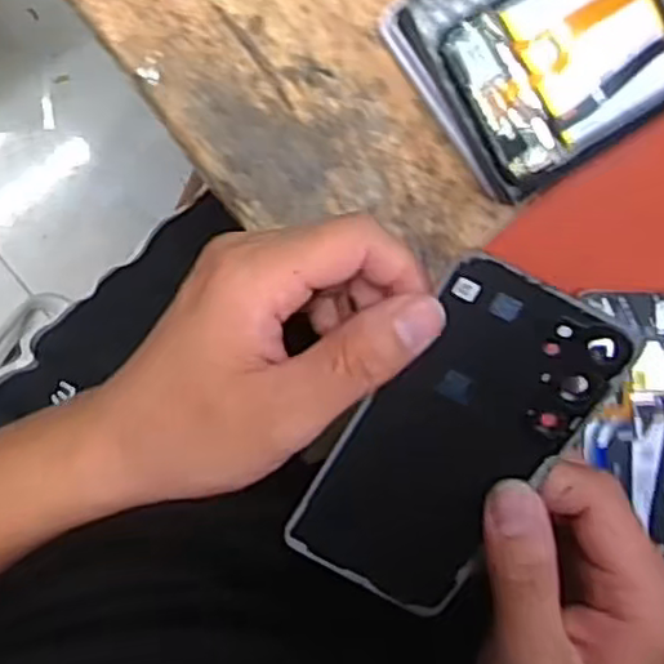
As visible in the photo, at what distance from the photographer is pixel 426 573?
334 mm

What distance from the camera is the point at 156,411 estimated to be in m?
0.282

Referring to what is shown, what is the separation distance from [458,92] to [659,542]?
0.723ft

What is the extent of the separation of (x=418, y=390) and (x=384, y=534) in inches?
2.54

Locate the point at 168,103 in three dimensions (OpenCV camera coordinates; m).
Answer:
(-0.070, -0.097, 0.344)

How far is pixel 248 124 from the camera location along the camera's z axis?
0.352 metres

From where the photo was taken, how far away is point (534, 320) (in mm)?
281

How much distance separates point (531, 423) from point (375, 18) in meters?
0.185

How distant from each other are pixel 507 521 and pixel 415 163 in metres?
0.157

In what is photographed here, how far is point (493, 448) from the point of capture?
1.000ft

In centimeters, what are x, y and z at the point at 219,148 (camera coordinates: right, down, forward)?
(-4.8, -7.8, 35.1)

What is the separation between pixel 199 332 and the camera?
0.273 metres

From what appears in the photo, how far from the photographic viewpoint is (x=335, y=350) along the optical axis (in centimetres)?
27.4

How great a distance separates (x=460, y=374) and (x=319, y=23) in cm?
16.6

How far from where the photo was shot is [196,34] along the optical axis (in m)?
0.342

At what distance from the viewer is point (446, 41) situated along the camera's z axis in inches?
13.50

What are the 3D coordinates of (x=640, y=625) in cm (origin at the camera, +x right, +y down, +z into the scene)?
(10.0, 9.5, 30.0)
